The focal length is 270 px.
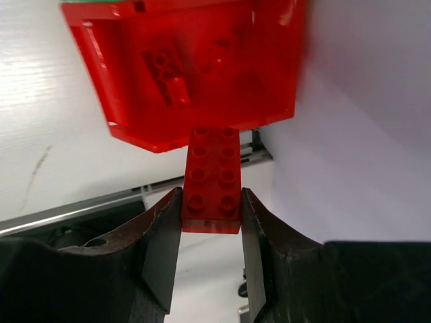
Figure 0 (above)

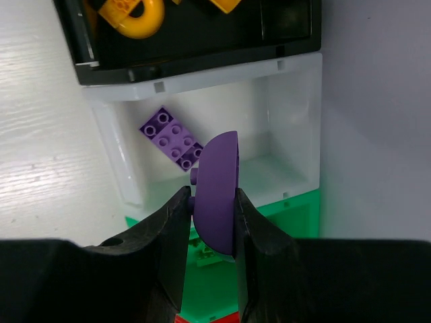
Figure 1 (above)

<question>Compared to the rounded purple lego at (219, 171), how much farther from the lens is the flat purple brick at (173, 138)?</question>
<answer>~10.8 centimeters.</answer>
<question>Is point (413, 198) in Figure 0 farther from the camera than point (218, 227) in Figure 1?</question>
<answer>Yes.</answer>
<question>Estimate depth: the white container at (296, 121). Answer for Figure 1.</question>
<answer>~23.8 centimeters.</answer>
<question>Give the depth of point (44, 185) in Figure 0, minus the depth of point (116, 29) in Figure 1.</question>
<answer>9.2 centimeters.</answer>
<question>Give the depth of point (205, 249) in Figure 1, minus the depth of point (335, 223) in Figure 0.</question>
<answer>5.3 centimeters.</answer>
